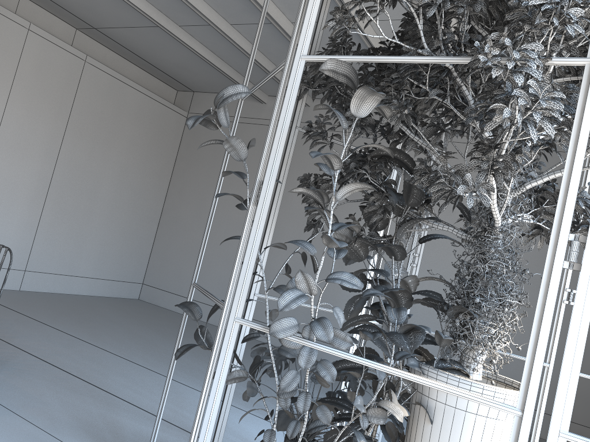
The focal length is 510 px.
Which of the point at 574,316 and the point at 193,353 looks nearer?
the point at 574,316

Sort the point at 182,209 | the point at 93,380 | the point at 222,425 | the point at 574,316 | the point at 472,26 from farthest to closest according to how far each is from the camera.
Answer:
1. the point at 182,209
2. the point at 93,380
3. the point at 222,425
4. the point at 472,26
5. the point at 574,316

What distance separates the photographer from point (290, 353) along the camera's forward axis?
92.3 inches

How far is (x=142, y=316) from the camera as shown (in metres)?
8.28

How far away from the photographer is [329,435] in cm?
278

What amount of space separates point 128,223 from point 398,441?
7973mm

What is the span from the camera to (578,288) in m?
1.51

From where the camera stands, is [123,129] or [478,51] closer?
[478,51]

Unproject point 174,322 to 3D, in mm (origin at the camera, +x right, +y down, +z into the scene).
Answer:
(-1987, 1674, 8413)

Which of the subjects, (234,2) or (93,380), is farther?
(234,2)

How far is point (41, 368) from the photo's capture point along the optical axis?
4.45m

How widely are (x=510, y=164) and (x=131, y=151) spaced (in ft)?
27.4

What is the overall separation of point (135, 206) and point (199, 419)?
26.5 feet

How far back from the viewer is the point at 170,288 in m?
9.75

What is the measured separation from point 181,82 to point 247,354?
559 centimetres

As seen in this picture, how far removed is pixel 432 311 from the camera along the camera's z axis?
24.3 feet

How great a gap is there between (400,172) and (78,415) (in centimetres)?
280

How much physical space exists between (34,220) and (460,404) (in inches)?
293

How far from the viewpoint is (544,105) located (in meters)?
1.56

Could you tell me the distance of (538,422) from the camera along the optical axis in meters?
3.58

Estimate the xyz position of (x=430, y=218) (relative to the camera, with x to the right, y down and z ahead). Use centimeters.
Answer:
(69, -1, 260)

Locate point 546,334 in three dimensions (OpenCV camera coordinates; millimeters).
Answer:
(750, 339, 1524)

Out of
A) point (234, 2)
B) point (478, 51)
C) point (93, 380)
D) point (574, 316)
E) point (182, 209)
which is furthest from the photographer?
point (182, 209)
